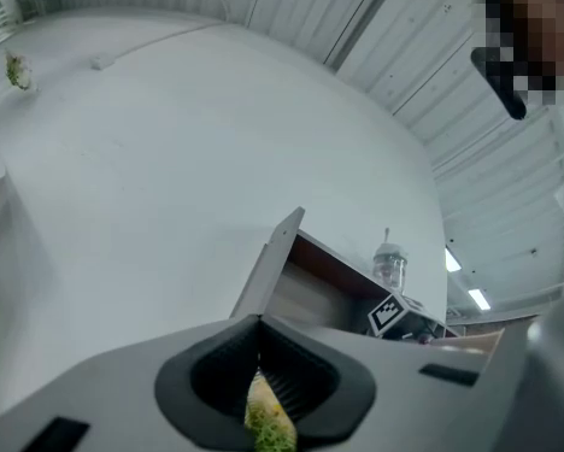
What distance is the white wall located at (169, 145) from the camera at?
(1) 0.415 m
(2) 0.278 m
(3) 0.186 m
1
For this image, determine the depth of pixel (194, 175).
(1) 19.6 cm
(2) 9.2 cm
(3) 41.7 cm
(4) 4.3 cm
3
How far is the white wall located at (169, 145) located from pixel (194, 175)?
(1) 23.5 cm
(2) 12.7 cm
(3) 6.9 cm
2
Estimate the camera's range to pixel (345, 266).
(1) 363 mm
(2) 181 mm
1
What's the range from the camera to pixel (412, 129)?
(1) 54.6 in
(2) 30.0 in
1
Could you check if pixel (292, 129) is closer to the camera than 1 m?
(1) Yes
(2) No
1
